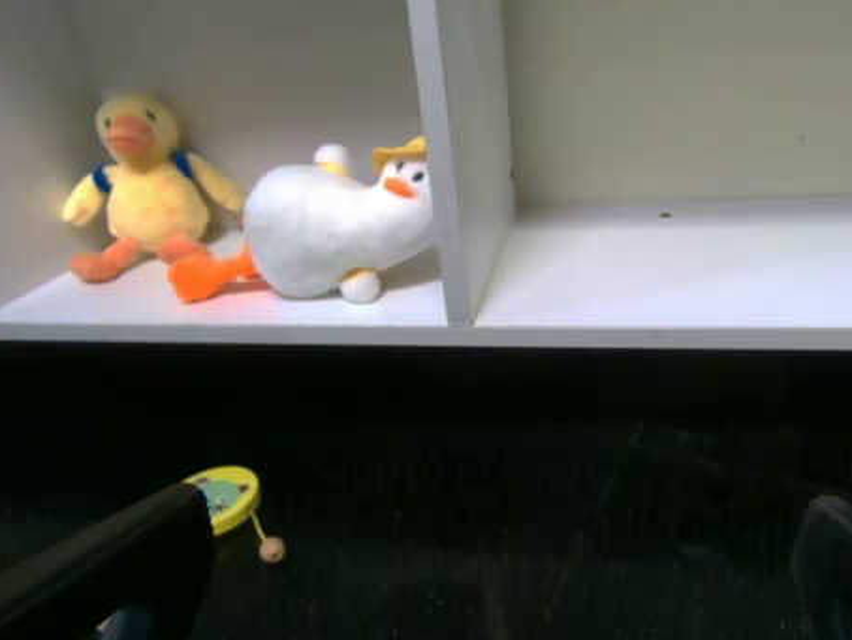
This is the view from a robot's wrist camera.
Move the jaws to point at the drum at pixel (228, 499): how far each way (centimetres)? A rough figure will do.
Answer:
left 15 centimetres and down 17 centimetres
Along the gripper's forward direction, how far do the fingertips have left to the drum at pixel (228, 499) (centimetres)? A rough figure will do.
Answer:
around 17 centimetres
